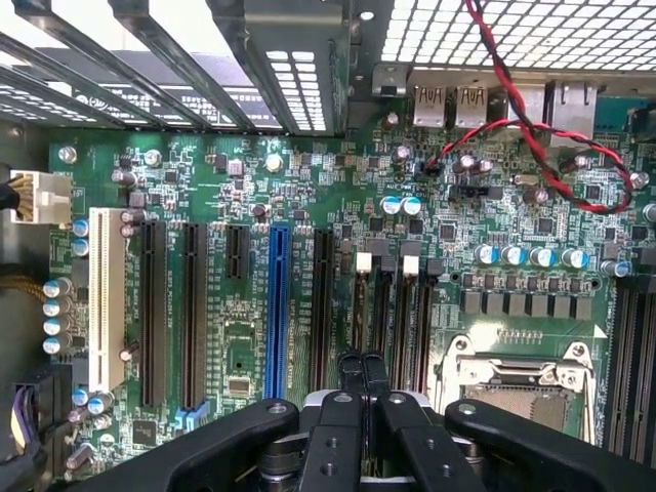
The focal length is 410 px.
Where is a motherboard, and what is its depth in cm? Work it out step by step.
Pixel: (229, 261)
Edges: (50, 299), (625, 265)
Apparent size = sqrt((625 - 50)^2 + (299 - 265)^2) = 576 px
Physical size ≈ 26.7 cm
Depth = focal length * physical size / apparent size = 410 * 26.7 / 576 = 19.0 cm
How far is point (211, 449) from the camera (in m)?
0.085
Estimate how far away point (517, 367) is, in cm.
19.1
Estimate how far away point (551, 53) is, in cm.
13.5
